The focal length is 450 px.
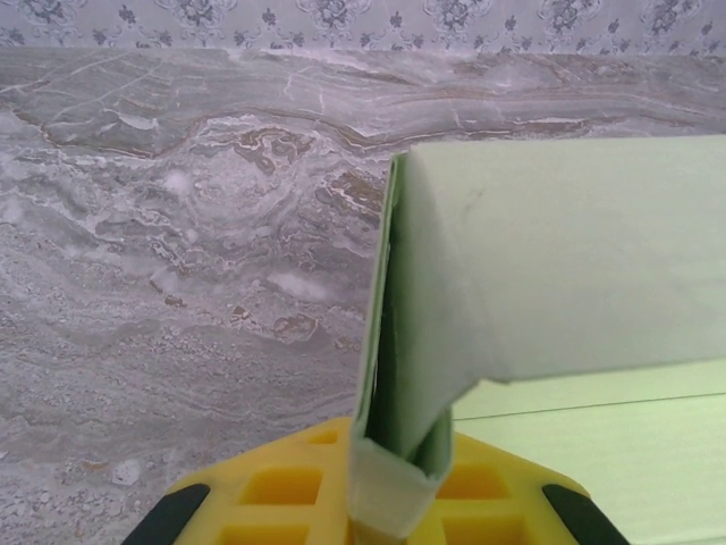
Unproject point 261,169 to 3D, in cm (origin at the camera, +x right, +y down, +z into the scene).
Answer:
(-7.1, -6.8, 29.4)

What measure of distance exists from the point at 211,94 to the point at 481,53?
25.2 centimetres

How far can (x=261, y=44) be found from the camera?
0.395 meters

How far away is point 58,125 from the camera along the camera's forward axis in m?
0.300

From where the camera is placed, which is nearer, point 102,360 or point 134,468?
point 134,468

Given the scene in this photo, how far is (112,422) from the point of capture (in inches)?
7.51

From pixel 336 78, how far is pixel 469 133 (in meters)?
0.120

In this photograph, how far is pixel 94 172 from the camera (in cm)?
27.8

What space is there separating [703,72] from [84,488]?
23.73 inches

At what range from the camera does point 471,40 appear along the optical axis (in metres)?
0.440

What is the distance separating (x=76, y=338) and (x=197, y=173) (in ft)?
0.412

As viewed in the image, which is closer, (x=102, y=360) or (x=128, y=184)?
(x=102, y=360)

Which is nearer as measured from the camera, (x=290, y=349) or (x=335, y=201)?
(x=290, y=349)

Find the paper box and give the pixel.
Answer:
[545,261]

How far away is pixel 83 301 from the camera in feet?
0.733

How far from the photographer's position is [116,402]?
0.643 feet

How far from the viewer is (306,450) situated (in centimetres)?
7.4

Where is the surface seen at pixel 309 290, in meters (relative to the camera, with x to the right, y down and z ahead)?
(-0.032, 0.009, 0.242)
